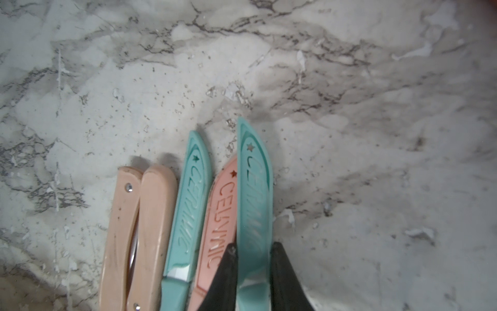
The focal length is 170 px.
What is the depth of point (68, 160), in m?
0.137
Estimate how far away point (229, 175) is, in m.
0.098
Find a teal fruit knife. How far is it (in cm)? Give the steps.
Location: (254, 201)
Edge pixels: (237, 214), (272, 214)
Apparent span = 272 - 237 = 35 px
True span: about 1.8 cm
Distance = focal length * true span / apparent span = 170 * 1.8 / 35 = 8.7 cm
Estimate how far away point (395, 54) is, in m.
0.084
